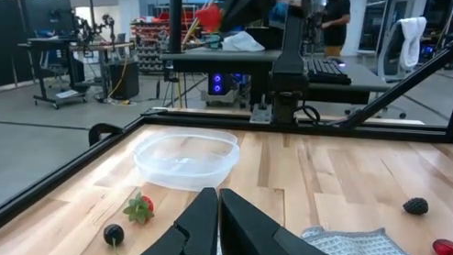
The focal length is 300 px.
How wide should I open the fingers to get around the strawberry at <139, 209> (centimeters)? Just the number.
3.7
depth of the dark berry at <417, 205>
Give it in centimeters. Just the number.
40.6
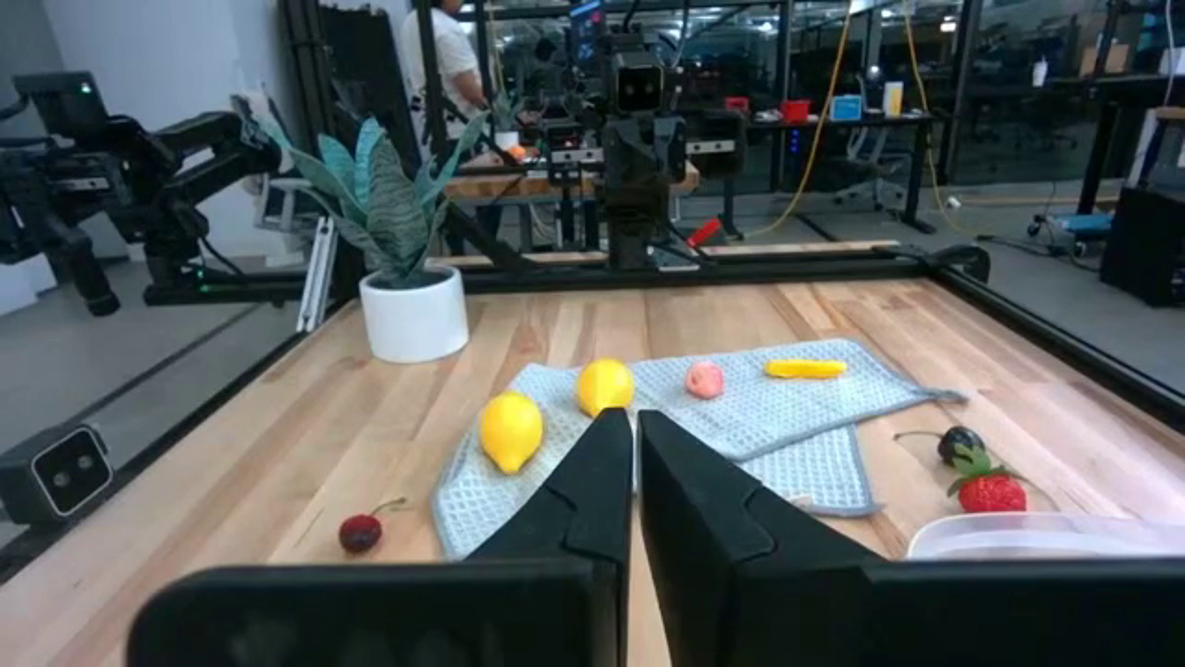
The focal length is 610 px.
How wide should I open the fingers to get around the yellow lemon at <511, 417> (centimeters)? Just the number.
4.4
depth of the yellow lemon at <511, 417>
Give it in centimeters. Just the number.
40.6
